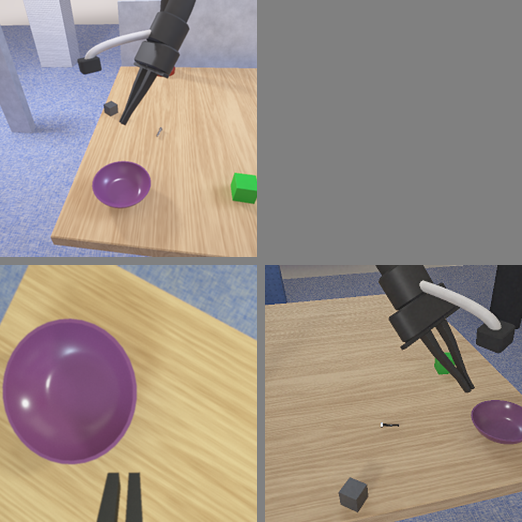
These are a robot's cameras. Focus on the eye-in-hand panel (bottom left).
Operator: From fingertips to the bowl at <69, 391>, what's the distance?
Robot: From the fingertips, the distance to the bowl at <69, 391> comes to 14.2 cm.
